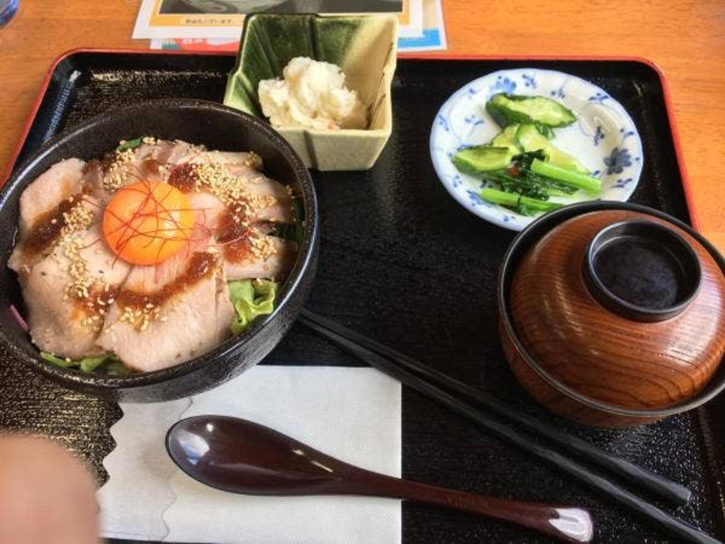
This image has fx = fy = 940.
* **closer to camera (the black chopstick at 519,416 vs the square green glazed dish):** the black chopstick
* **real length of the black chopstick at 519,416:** 20cm
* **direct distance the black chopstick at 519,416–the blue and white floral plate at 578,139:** 19cm
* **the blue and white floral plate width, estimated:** 12cm
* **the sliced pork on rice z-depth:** 45cm
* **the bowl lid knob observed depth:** 39cm
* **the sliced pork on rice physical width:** 14cm
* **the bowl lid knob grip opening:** 5cm
